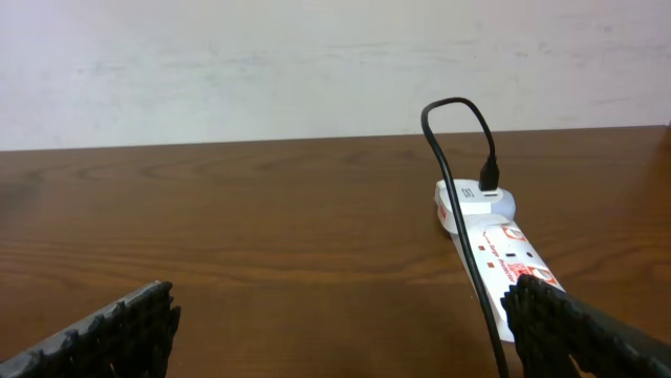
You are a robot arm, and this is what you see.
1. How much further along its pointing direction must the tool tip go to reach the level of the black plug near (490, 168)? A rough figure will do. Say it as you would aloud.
Twenty-four centimetres.
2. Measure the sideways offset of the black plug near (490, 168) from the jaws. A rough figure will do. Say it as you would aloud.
Right by fifteen centimetres.
